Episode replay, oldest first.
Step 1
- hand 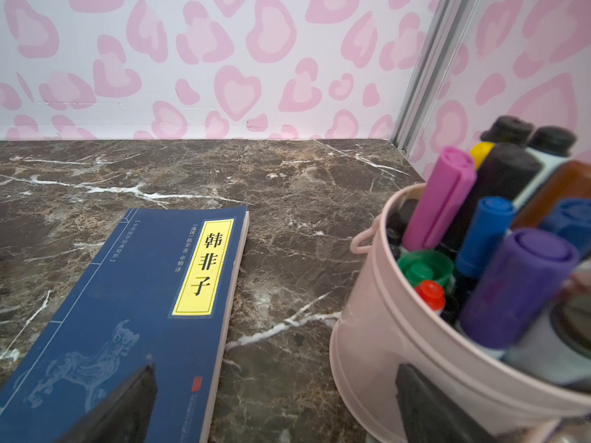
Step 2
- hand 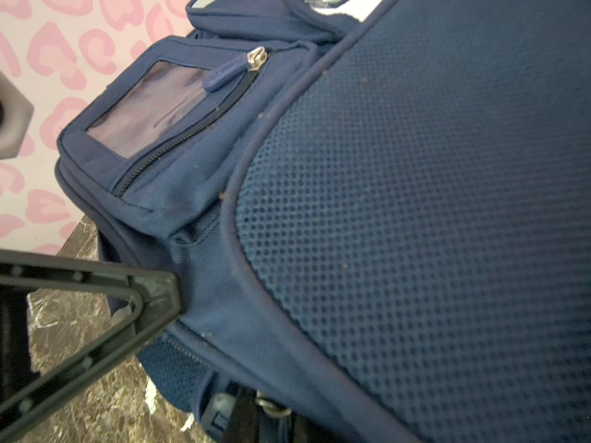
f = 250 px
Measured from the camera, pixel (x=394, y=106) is 0.077m away.
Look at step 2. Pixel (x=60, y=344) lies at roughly 0.266m from the camera.
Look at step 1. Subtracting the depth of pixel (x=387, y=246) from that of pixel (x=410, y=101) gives 0.326m.
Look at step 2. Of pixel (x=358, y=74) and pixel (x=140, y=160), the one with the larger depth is pixel (x=140, y=160).
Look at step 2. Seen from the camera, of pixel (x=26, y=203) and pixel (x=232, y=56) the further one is pixel (x=26, y=203).
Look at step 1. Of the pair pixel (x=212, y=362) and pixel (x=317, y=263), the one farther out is pixel (x=317, y=263).
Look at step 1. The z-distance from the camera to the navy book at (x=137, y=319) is 0.171m.
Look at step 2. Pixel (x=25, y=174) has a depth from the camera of 0.353m.
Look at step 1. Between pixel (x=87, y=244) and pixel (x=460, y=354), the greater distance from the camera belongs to pixel (x=87, y=244).
